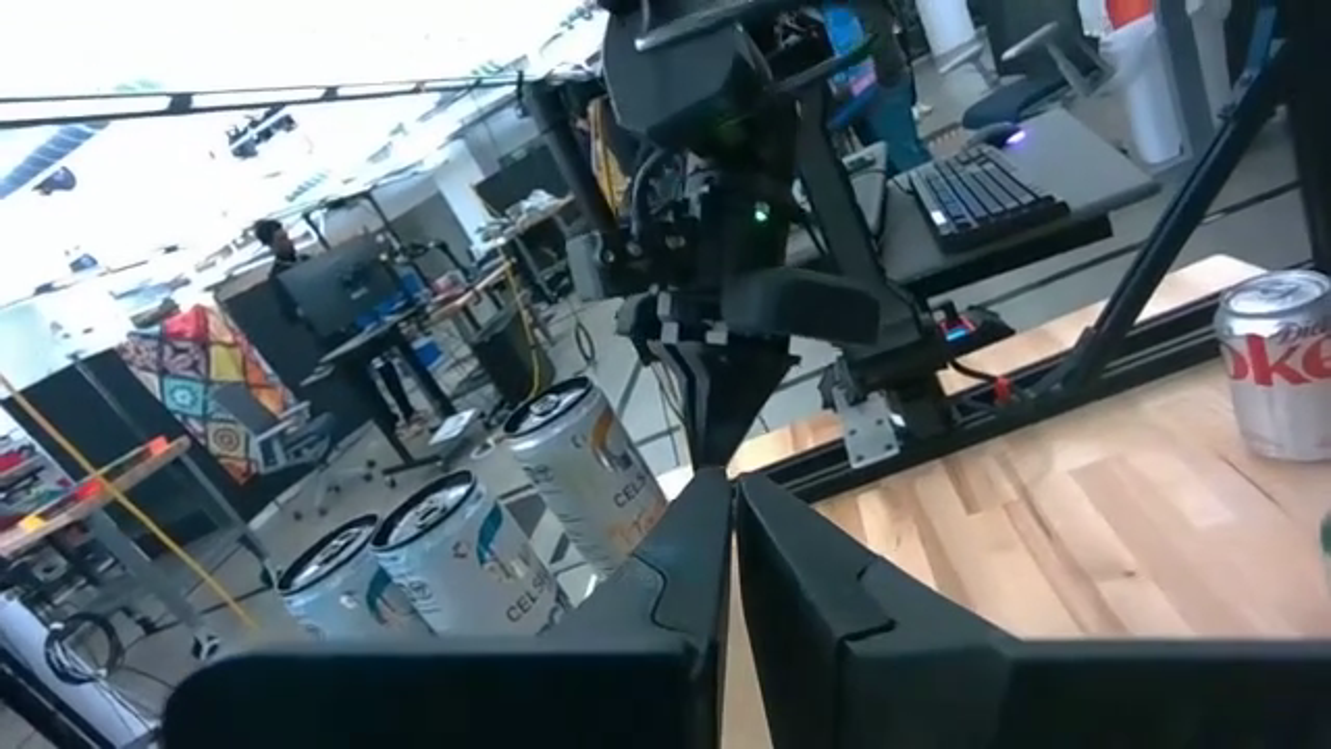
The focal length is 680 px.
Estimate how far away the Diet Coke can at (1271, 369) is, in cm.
47.3
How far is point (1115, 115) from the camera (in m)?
3.061
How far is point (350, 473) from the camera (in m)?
4.562
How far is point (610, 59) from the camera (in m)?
0.279
